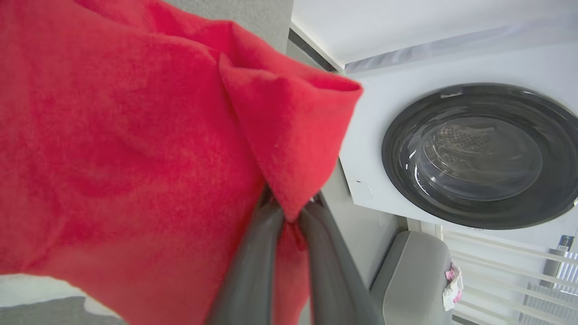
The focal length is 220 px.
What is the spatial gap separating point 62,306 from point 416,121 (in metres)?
0.726

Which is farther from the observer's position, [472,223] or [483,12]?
[472,223]

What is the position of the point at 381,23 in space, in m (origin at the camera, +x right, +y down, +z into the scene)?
(0.257, -0.376, 0.597)

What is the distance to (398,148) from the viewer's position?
0.673 metres

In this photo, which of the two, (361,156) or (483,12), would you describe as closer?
(483,12)

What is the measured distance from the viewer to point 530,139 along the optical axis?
1.616 ft

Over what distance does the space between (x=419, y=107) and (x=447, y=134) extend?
0.118m

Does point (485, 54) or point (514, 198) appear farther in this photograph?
point (514, 198)

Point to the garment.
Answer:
(135, 148)

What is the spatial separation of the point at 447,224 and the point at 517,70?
1.506ft

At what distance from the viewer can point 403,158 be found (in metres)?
0.690

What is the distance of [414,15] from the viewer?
55.1 cm

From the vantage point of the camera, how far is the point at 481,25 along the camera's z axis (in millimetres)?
527

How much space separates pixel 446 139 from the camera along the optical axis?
0.617m

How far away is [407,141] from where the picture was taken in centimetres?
65.6

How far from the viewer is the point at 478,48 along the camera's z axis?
499 millimetres

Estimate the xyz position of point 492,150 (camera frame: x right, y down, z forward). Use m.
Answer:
(0.534, -0.025, 0.559)

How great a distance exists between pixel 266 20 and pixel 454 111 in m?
0.567
